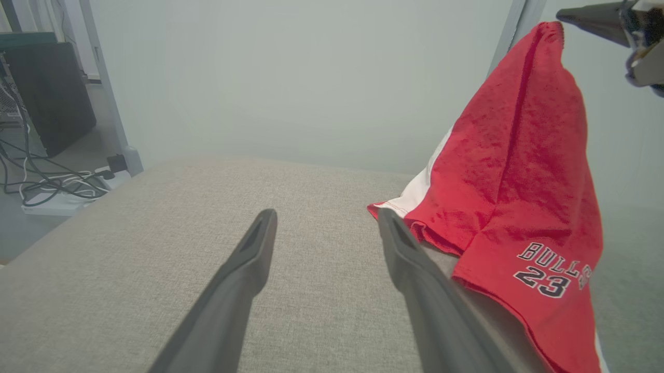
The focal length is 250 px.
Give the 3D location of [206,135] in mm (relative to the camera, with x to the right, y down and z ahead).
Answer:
(-349, -176, 712)

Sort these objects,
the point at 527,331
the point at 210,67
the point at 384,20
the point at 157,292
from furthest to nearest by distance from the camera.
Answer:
the point at 210,67, the point at 384,20, the point at 157,292, the point at 527,331

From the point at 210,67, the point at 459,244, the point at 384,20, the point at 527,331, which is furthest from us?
the point at 210,67

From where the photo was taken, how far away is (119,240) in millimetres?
256

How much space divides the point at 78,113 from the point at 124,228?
67.97 inches

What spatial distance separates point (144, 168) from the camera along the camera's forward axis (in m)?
0.782

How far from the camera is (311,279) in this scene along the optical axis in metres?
0.227

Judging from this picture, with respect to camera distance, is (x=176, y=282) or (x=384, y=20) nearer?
(x=176, y=282)

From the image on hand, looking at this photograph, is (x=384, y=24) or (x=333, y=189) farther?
(x=384, y=24)

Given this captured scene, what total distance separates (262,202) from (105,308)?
0.586ft

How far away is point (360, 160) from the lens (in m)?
0.734

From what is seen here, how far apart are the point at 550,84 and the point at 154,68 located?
78.7 cm

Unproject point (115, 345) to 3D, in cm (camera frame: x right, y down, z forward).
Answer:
(-15.1, 10.3, 17.1)

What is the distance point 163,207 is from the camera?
30.6 centimetres

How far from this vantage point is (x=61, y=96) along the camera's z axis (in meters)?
1.236

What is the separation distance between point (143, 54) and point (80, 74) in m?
1.325

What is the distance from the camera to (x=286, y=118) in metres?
0.678

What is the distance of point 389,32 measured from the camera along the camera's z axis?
56.6 centimetres

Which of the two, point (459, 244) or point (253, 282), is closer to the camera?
point (253, 282)

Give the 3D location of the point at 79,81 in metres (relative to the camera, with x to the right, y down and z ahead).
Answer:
(-1.441, -0.673, 1.390)

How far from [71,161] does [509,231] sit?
170.4 cm

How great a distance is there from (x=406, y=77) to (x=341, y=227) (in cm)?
49.0

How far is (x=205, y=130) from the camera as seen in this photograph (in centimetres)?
70.2
